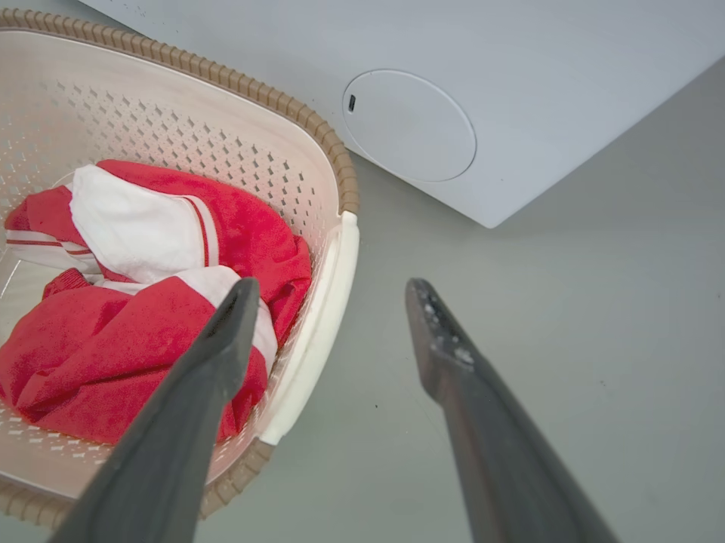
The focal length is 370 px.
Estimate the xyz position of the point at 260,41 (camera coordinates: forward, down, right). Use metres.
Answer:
(0.309, -0.200, -0.088)

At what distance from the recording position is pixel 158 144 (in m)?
0.309

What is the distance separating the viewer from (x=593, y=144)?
0.834 feet

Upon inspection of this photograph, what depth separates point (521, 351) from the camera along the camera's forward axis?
39.7cm

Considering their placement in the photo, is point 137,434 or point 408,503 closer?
point 137,434

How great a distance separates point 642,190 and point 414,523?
0.478 m

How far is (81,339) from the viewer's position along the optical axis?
0.750 ft

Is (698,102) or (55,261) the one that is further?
(698,102)

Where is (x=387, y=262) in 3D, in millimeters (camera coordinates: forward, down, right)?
(391, -11, 25)

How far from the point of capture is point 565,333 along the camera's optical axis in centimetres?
41.5

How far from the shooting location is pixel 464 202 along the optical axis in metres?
0.376

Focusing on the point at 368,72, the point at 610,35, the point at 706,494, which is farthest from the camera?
the point at 706,494

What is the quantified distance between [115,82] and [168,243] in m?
0.128

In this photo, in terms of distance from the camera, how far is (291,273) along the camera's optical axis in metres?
0.297

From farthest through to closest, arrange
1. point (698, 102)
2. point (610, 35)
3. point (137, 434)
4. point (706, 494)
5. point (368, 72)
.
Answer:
point (698, 102)
point (706, 494)
point (368, 72)
point (610, 35)
point (137, 434)

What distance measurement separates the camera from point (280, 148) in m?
0.266

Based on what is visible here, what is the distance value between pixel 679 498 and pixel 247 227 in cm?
50.5

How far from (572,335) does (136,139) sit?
475 millimetres

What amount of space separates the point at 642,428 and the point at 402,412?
0.854ft

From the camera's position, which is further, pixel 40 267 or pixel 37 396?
pixel 40 267

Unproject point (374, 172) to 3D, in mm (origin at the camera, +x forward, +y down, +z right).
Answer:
(419, -112, 12)

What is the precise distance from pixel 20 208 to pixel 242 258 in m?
0.215

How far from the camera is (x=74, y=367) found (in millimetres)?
215
